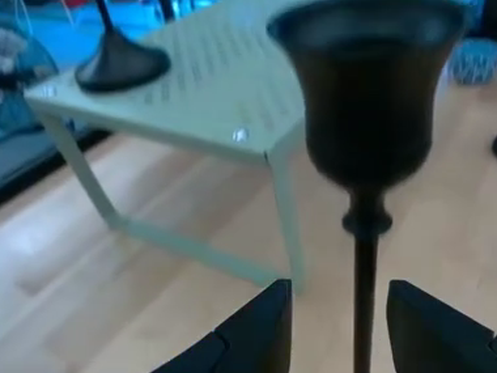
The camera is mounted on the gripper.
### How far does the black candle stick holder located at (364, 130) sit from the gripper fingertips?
About 5.0 cm straight-line.

